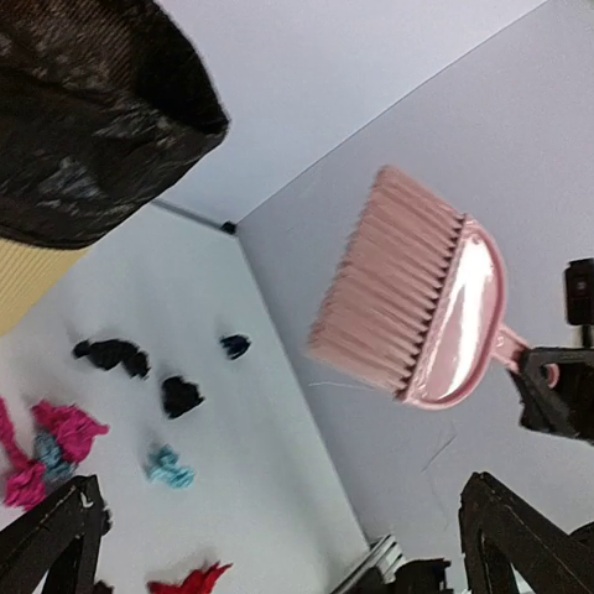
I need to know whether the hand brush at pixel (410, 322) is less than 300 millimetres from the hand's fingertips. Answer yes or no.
yes
